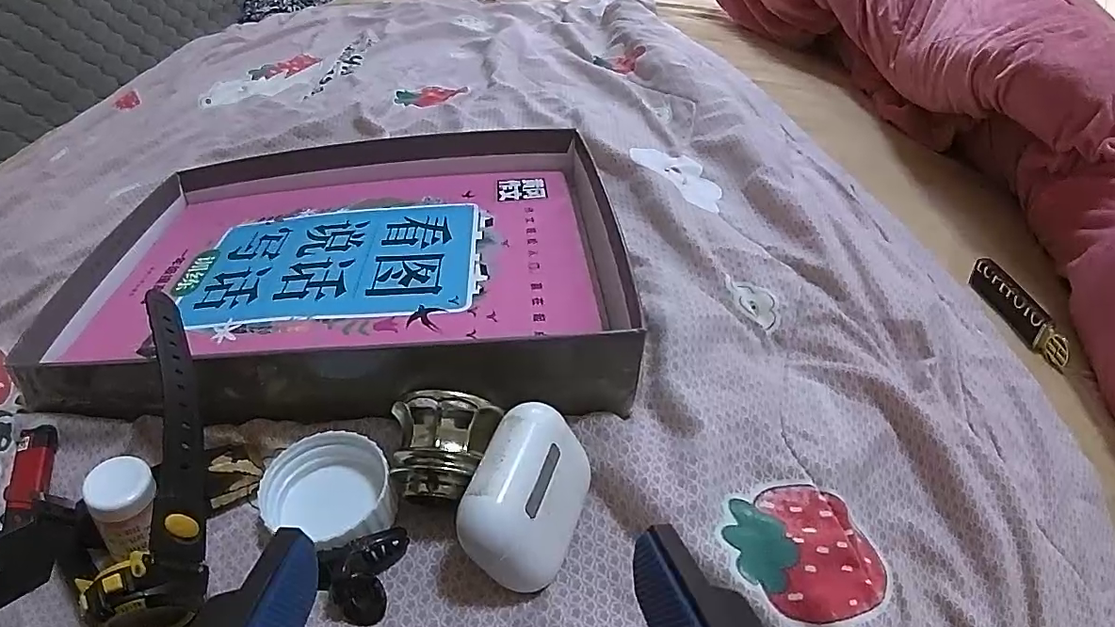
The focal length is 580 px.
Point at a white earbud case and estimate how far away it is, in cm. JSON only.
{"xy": [525, 495], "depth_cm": 17.0}
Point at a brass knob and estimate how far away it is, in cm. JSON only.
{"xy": [439, 447], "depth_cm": 19.0}
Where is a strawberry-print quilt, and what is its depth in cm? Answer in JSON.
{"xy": [814, 386], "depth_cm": 22.9}
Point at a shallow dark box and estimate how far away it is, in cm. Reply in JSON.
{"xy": [334, 386], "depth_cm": 21.4}
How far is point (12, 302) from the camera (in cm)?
31.1
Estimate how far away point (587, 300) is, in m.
0.260
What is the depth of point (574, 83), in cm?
53.7
